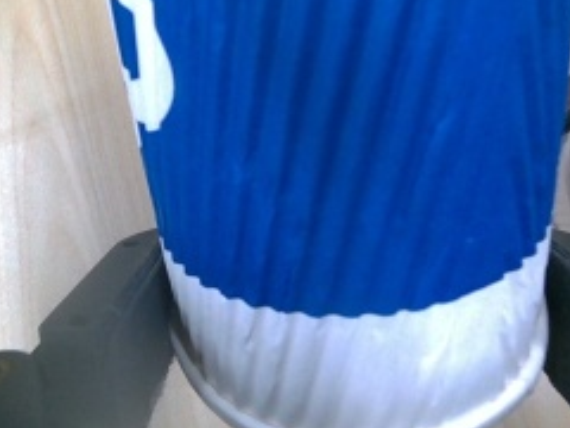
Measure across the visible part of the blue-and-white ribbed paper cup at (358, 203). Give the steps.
True span ≈ 5.3 cm
Edge pixels: (155, 203), (552, 203)
Apparent span = 552 - 155 = 397 px
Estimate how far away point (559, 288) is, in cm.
8.4
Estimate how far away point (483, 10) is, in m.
0.050
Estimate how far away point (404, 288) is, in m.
0.064
